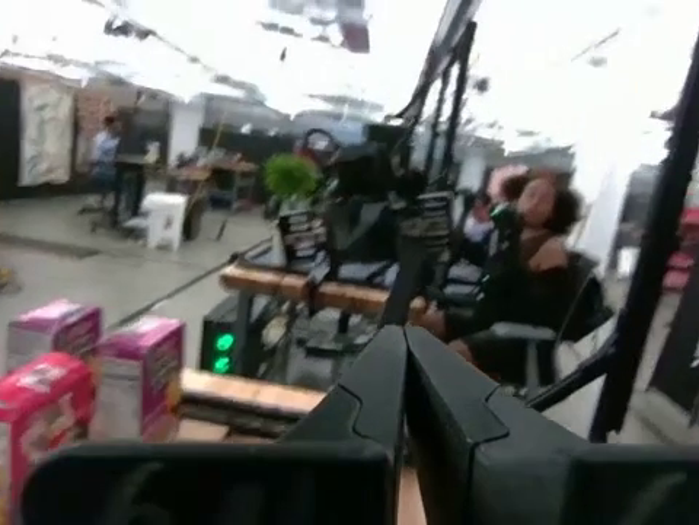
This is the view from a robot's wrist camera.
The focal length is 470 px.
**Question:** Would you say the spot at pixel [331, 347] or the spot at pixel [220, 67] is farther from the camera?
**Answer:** the spot at pixel [220, 67]

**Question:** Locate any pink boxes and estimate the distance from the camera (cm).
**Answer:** [134, 375], 39 cm

